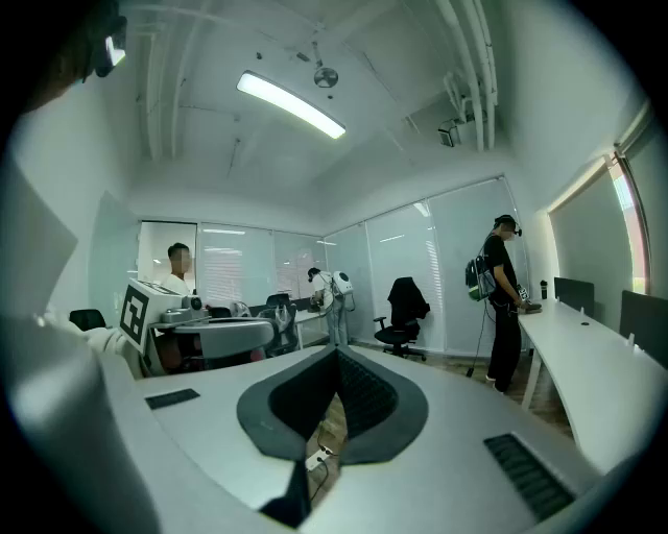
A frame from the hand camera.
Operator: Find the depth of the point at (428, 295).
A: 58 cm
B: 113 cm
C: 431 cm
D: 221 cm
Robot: D
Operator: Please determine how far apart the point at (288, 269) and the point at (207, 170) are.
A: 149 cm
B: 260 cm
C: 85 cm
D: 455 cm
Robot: B
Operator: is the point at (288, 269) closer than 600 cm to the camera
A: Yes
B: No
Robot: A
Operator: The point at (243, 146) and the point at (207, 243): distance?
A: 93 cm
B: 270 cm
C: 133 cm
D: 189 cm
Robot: D
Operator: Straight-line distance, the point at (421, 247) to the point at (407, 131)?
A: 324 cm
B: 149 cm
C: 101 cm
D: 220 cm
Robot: D
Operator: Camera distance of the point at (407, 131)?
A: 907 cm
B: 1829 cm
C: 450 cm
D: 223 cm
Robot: D
